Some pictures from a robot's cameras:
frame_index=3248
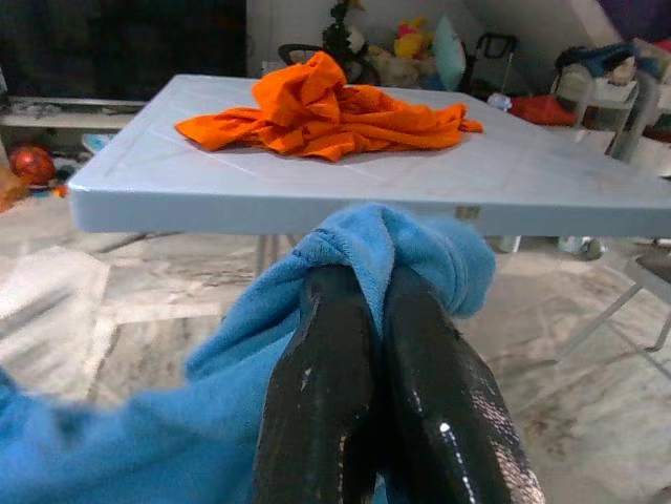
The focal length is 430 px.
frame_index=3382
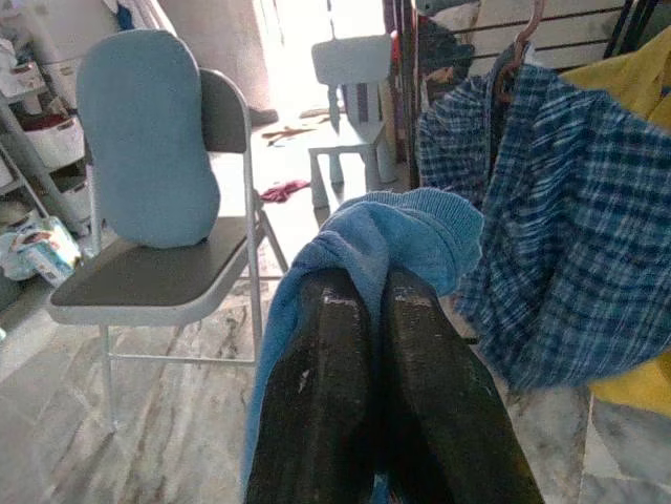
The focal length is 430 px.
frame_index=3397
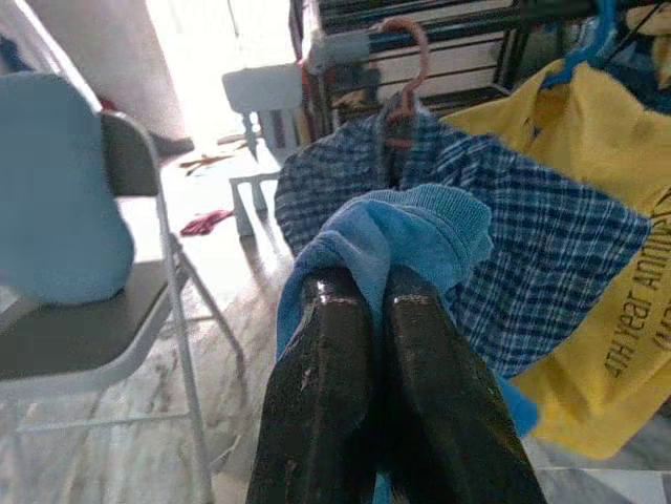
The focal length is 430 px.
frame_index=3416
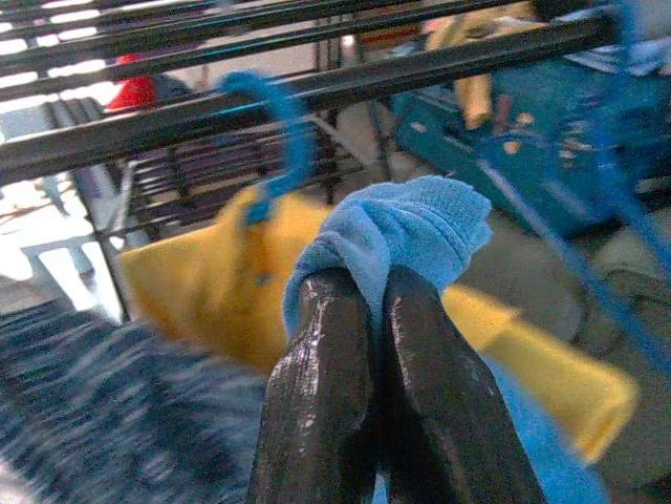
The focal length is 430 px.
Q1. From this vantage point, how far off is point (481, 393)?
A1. 6 cm

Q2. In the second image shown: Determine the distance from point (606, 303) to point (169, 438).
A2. 97 cm

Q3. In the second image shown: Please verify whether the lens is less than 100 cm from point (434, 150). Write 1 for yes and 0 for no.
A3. 1

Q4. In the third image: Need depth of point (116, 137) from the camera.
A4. 84 cm

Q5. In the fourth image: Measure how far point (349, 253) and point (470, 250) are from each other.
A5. 4 cm

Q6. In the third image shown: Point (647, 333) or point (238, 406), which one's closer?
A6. point (647, 333)

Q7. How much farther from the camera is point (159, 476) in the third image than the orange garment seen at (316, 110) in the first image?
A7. 44 cm

